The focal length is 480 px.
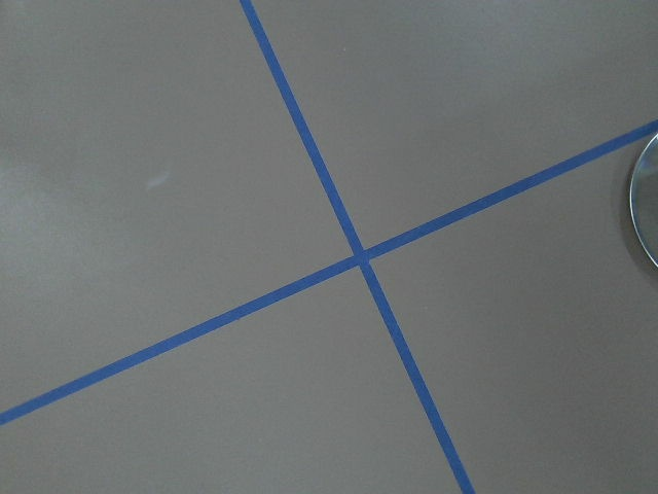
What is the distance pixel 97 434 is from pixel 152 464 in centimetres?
5.7

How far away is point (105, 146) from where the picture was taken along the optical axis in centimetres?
45.4

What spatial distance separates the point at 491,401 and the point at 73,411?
1.227 feet

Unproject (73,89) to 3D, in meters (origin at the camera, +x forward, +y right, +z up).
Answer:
(0.461, -0.247, 0.155)

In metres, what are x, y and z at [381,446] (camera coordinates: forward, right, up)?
(0.417, 0.046, -0.172)

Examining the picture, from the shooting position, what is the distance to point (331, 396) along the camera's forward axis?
423 millimetres

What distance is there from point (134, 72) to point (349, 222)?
254 millimetres

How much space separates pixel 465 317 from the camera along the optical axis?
426mm

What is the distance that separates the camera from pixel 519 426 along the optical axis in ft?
1.360

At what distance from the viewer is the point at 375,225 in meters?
0.437

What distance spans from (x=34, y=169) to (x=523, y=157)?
0.460m

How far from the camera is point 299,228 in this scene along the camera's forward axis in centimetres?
43.9

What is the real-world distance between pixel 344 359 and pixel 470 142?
0.229 m

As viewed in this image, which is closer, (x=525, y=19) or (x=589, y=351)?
(x=589, y=351)

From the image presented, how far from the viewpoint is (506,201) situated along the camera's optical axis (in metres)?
0.435

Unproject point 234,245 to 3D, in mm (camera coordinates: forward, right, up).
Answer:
(439, -87, 3)

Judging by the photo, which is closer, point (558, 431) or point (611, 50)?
point (558, 431)

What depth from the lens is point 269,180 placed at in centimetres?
44.4

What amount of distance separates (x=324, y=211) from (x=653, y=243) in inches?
11.68

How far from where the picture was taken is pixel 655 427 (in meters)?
0.410
